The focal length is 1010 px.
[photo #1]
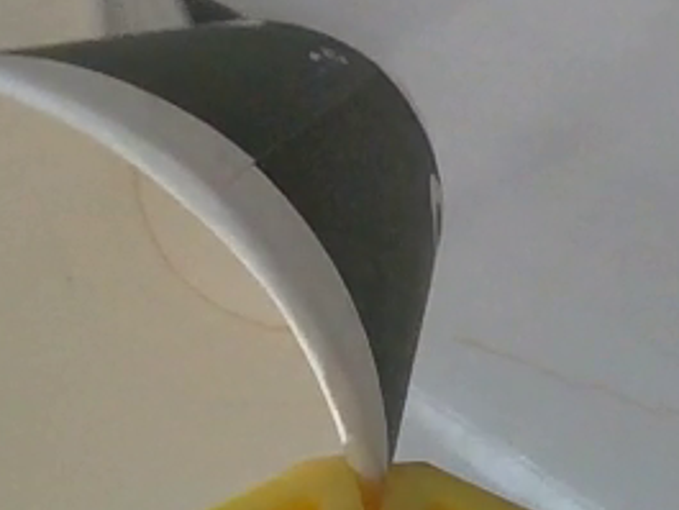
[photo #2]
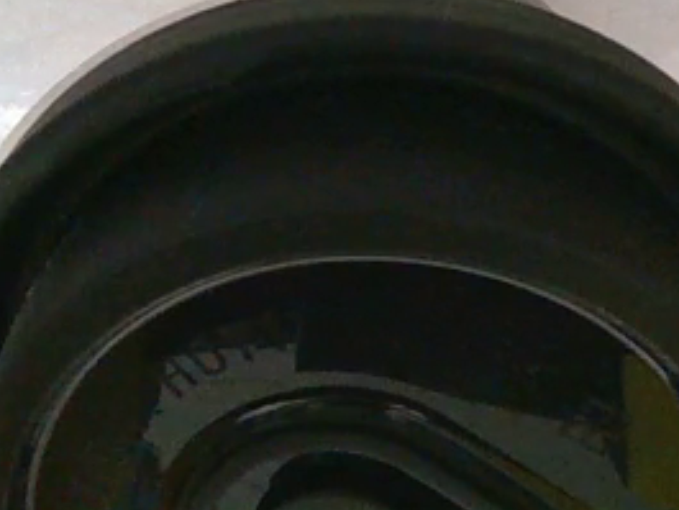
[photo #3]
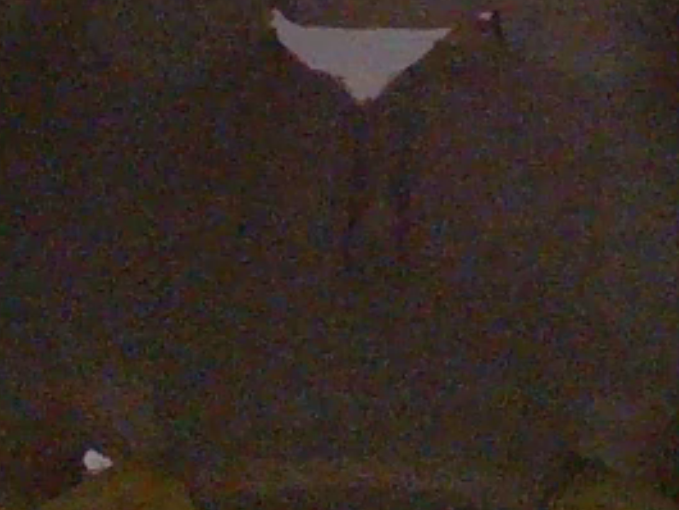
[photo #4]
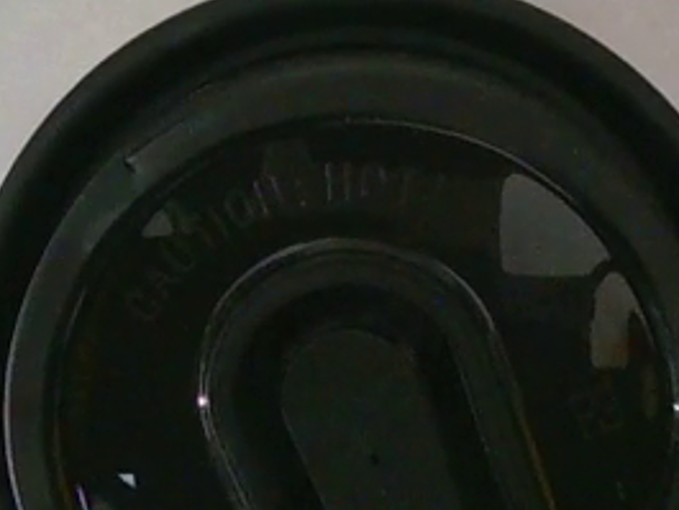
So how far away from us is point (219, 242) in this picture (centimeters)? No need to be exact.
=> 10 centimetres.
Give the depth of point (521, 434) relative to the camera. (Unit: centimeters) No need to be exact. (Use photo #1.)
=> 40 centimetres.
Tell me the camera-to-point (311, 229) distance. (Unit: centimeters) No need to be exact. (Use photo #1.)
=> 10 centimetres.
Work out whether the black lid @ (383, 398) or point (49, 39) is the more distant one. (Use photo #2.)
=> Point (49, 39).
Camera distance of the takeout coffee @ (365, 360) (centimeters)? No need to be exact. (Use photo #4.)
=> 10 centimetres.
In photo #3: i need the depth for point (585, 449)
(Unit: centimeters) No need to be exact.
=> 8 centimetres.
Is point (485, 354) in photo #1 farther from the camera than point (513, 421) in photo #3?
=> Yep.
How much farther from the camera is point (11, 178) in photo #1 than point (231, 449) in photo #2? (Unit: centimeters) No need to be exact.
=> 6 centimetres.
